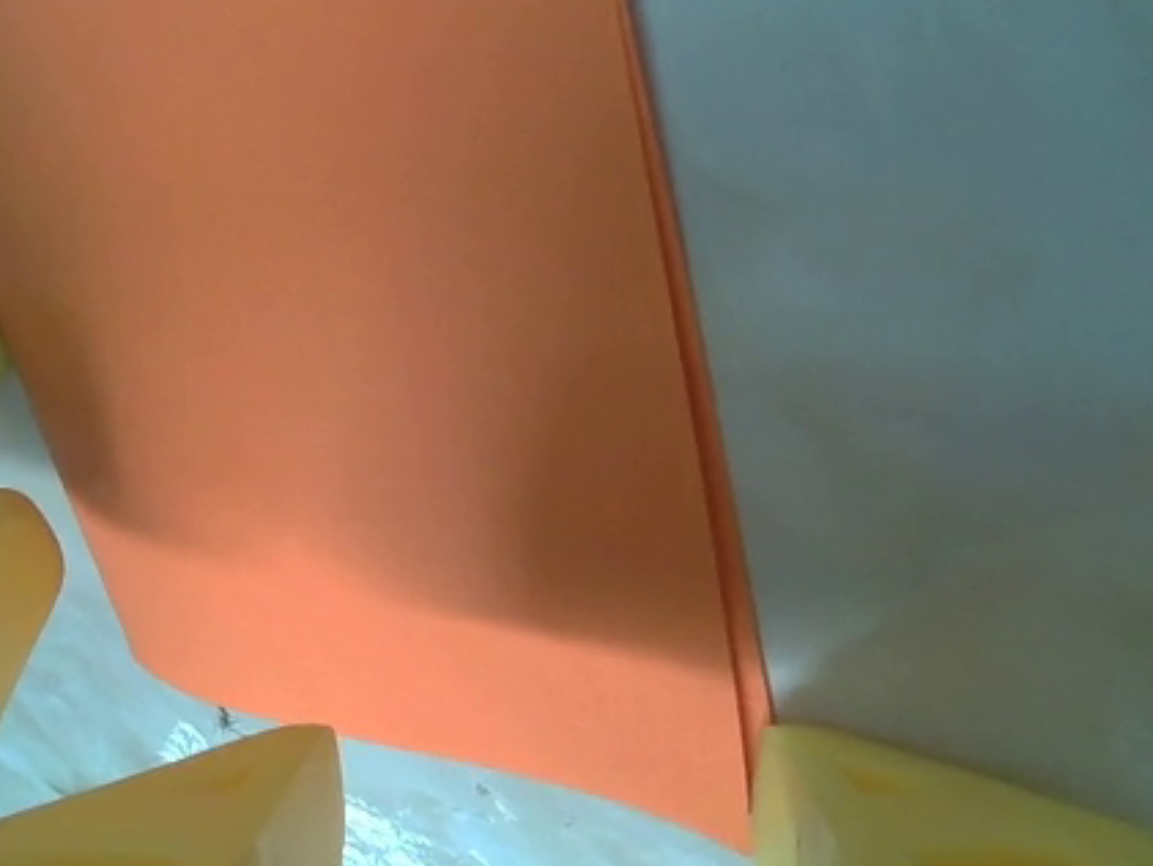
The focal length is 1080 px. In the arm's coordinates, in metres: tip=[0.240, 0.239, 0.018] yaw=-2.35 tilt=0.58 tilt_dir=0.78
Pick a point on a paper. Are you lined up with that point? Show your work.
Paper: at (324, 248)
Going straight down, the gripper lands at: (608, 705)
Offset right in the picture ≈ -0.029 m
Offset up in the picture ≈ 0.040 m
Picture right, in the arm's axes = (cos(yaw), sin(yaw)) = (cos(-2.35), sin(-2.35)) = (-0.703, -0.711)
Picture up, in the arm's axes = (-sin(yaw), cos(yaw)) = (0.711, -0.703)
Move = offset right × picture right + offset up × picture up = -0.029 × (-0.703, -0.711) + 0.040 × (0.711, -0.703) = (0.049, -0.008) m
Goal = tip + move = (0.240, 0.239) + (0.049, -0.008) = (0.289, 0.231) m
Length of the move = √(0.049² + (-0.008)²) = 0.050 m
Lined up (within 0.02 m)? 0.050 ≥ 0.02, so no
